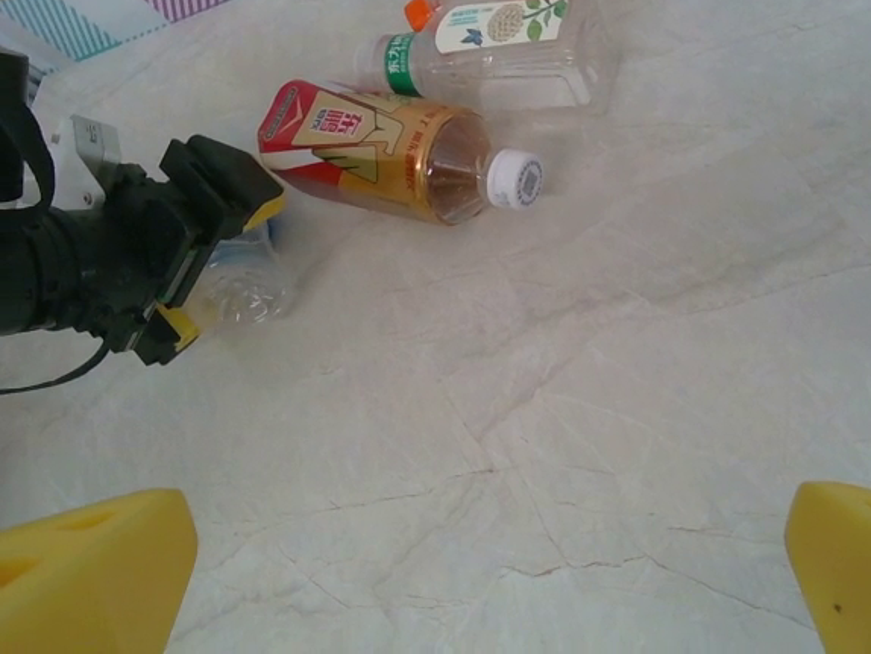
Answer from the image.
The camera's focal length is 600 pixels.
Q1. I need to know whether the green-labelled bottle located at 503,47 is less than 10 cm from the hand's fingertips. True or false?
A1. false

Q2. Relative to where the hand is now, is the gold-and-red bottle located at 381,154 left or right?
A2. The gold-and-red bottle located at 381,154 is positioned to the gripper's left.

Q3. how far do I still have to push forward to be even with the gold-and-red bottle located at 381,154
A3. Only counting the approach direction, the gold-and-red bottle located at 381,154 is forward of the fingertip plane by 25.1 cm.

